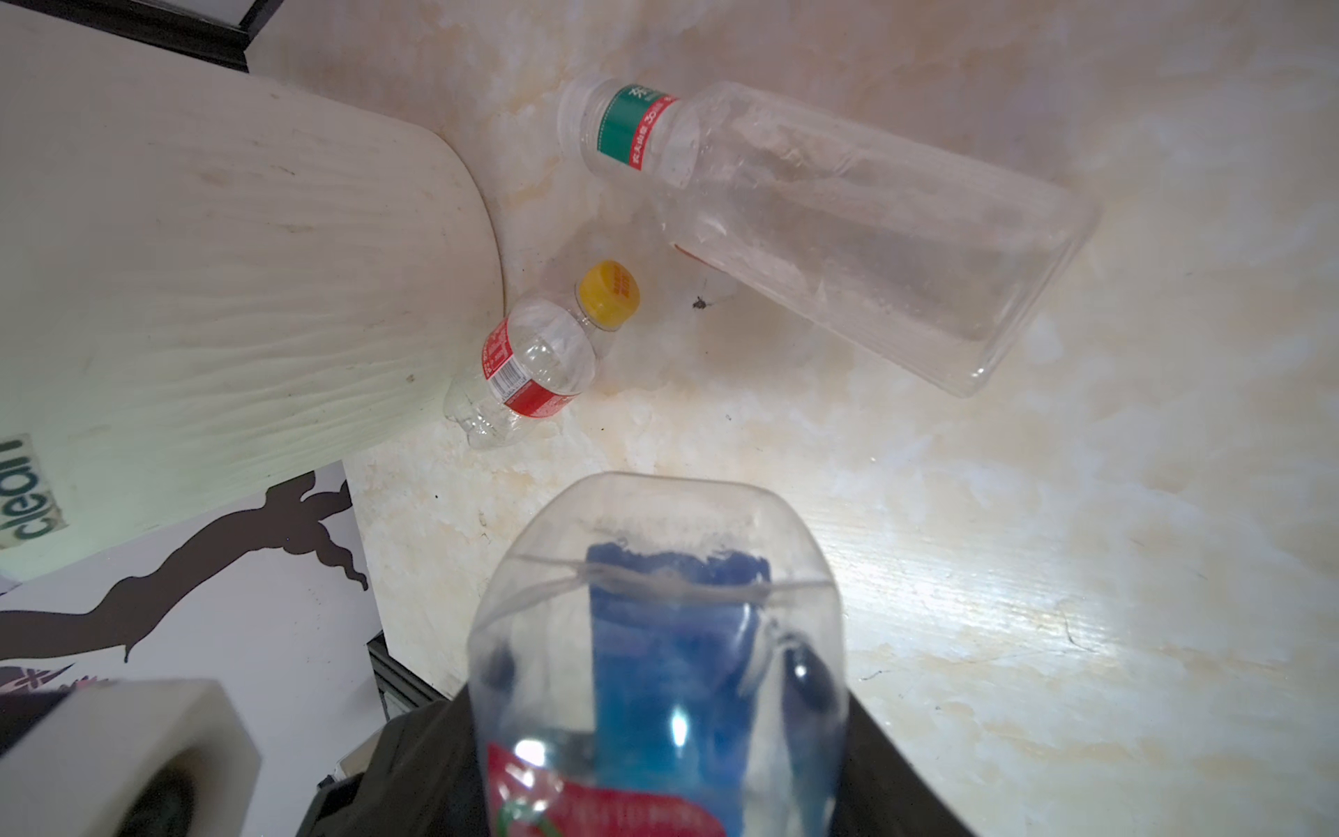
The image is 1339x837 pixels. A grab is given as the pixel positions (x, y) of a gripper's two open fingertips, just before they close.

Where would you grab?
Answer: [[606, 226], [652, 363]]

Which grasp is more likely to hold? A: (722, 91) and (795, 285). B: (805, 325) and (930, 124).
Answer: B

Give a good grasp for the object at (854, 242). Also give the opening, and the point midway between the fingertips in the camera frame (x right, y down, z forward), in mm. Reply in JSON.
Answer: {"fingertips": [[721, 286], [803, 69]], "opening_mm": 82, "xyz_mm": [45, -81, 195]}

